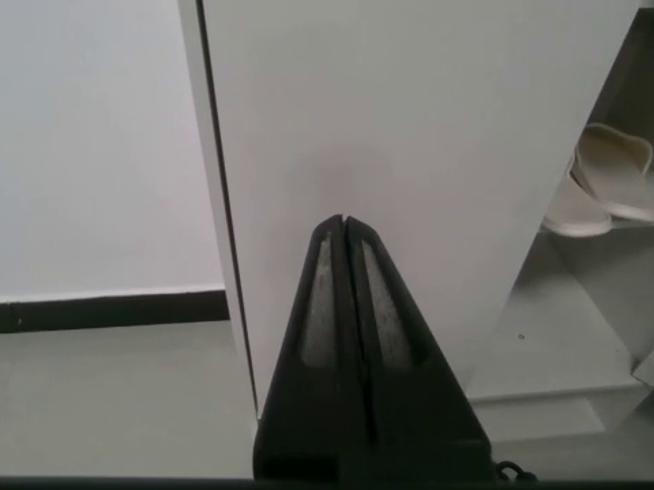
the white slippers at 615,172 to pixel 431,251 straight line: 33.2cm
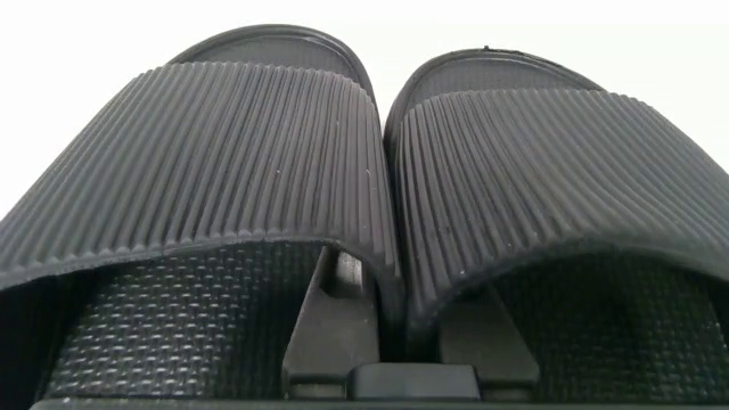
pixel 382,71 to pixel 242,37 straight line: 10.0cm
